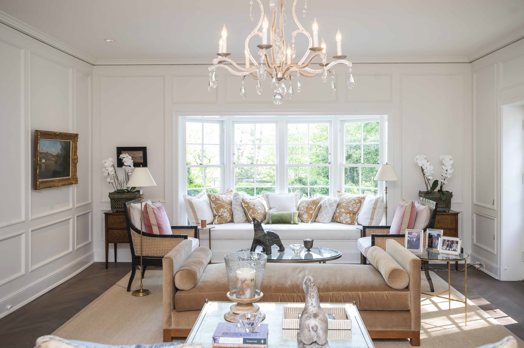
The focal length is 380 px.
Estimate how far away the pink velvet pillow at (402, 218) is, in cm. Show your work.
Opposite edges: (410, 201), (399, 234)
Physical span ≈ 36.7 cm
Apparent span = √((410 − 399)² + (234 − 201)²) = 35 px
Depth = focal length × physical span / apparent span = 380 × 36.7 / 35 = 398.5 cm
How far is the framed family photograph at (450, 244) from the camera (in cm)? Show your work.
Opposite edges: (438, 244), (461, 244)
Physical span ≈ 19.4 cm
Apparent span = 461 − 438 = 23 px
Depth = focal length × physical span / apparent span = 380 × 19.4 / 23 = 320.5 cm
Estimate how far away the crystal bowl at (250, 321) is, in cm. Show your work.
Opposite edges: (235, 317), (265, 317)
Physical span ≈ 15.7 cm
Apparent span = 265 − 235 = 30 px
Depth = focal length × physical span / apparent span = 380 × 15.7 / 30 = 198.9 cm
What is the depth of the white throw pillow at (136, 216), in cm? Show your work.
Opposite edges: (149, 199), (137, 228)
Physical span ≈ 34.2 cm
Apparent span = √((149 − 137)² + (228 − 199)²) = 31 px
Depth = focal length × physical span / apparent span = 380 × 34.2 / 31 = 419.2 cm
